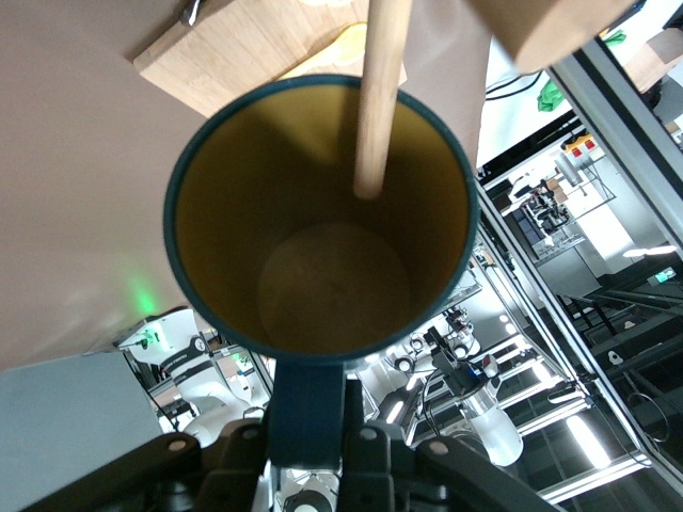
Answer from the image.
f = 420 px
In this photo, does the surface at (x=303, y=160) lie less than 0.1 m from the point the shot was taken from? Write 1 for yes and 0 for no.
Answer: 0
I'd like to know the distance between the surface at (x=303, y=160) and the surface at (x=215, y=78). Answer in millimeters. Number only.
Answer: 332
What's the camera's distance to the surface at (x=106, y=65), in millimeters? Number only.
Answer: 363
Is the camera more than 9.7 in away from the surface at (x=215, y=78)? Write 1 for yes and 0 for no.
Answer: 1
